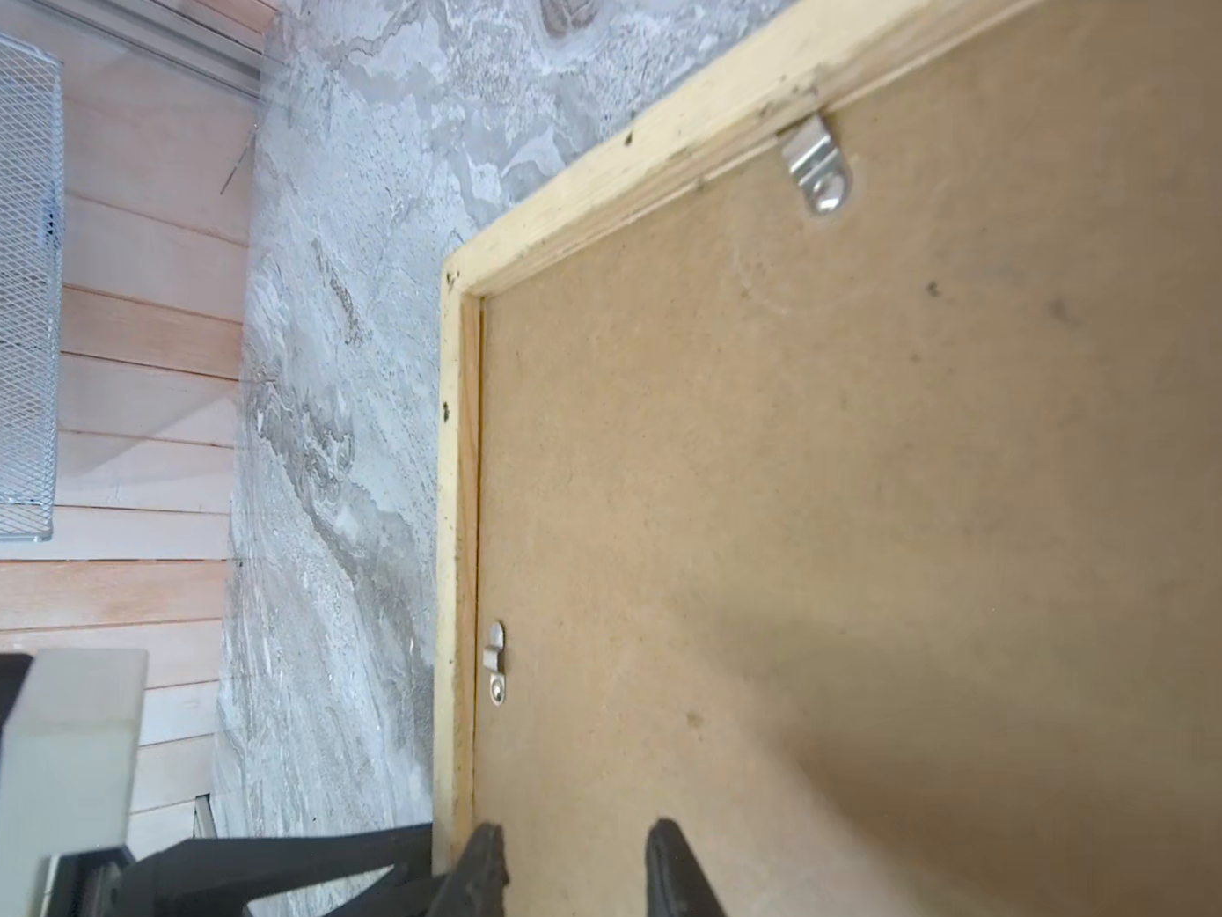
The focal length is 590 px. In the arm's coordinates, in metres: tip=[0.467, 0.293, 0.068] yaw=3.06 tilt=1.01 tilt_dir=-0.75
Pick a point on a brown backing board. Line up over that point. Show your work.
Brown backing board: at (962, 508)
Where the gripper would land: (720, 794)
Gap right in the image ≈ 0.046 m
Gap up in the image ≈ 0.051 m
Image right, in the arm's axes = (cos(yaw), sin(yaw)) = (cos(3.06), sin(3.06)) = (-0.997, 0.082)
Image up, in the arm's axes = (-sin(yaw), cos(yaw)) = (-0.082, -0.997)
Move = gap right × image right + gap up × image up = 0.046 × (-0.997, 0.082) + 0.051 × (-0.082, -0.997) = (-0.050, -0.047) m
Target = tip + move = (0.467, 0.293) + (-0.050, -0.047) = (0.417, 0.246) m
Length of the move = √((-0.050)² + (-0.047)²) = 0.069 m
Lined up already (within 0.02 m)? 0.069 ≥ 0.02, so no
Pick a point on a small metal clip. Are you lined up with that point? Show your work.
Small metal clip: at (815, 159)
Where the gripper would land: (720, 794)
Gap right in the image ≈ 0.028 m
Gap up in the image ≈ 0.111 m
Image right, in the arm's axes = (cos(yaw), sin(yaw)) = (cos(3.06), sin(3.06)) = (-0.997, 0.082)
Image up, in the arm's axes = (-sin(yaw), cos(yaw)) = (-0.082, -0.997)
Move = gap right × image right + gap up × image up = 0.028 × (-0.997, 0.082) + 0.111 × (-0.082, -0.997) = (-0.037, -0.108) m
Target = tip + move = (0.467, 0.293) + (-0.037, -0.108) = (0.430, 0.185) m
Length of the move = √((-0.037)² + (-0.108)²) = 0.114 m
Lined up (within 0.02 m)? 0.114 ≥ 0.02, so no
